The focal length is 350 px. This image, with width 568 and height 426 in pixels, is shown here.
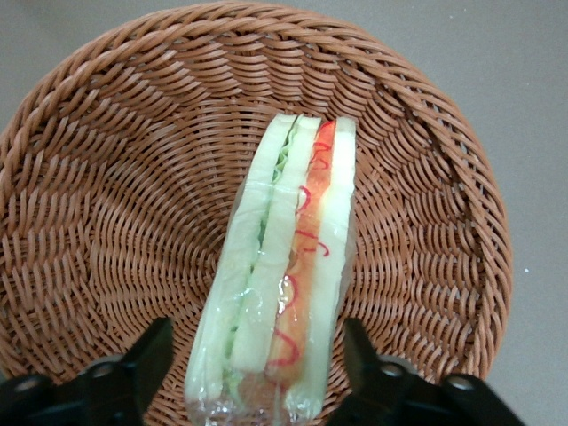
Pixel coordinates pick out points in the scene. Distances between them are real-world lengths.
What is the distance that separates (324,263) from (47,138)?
0.164 m

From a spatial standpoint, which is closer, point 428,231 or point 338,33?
point 338,33

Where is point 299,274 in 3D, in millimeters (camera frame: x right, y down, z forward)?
(5, 22, 132)

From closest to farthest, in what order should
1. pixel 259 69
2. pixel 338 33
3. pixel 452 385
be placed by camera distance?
pixel 452 385 < pixel 338 33 < pixel 259 69

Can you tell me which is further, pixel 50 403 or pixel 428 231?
pixel 428 231

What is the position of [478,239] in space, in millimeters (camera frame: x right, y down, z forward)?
(101, 11, 180)

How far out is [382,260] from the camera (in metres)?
0.218

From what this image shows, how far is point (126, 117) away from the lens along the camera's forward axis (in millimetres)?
203

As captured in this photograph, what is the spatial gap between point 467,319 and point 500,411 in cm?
11.4

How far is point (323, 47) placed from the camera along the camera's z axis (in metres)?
0.165

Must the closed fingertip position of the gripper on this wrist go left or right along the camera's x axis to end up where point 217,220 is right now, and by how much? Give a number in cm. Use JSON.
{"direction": "left", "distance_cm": 3.3}

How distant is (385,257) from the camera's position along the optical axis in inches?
8.57

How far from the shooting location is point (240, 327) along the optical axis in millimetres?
118

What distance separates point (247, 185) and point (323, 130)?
5.5cm

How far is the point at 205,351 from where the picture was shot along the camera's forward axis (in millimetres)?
113

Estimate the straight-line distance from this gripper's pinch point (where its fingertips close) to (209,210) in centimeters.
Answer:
9.4

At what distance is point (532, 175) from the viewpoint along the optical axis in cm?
22.8

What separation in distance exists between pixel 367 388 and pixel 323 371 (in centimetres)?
2.2

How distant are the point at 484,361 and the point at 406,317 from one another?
5.0cm

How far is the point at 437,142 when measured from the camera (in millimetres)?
171

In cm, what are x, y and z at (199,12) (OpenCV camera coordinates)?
(-4.2, -9.8, 16.3)

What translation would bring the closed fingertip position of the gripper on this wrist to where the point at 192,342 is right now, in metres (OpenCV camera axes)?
(-0.054, 0.035, 0.078)

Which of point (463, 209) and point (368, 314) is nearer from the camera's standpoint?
point (463, 209)

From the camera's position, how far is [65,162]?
20.0 cm

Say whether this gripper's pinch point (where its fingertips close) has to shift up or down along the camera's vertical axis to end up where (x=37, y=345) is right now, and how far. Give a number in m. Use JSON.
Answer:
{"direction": "down", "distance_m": 0.027}

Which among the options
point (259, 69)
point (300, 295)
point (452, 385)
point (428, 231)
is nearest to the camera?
point (452, 385)

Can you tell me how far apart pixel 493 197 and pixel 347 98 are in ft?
0.299
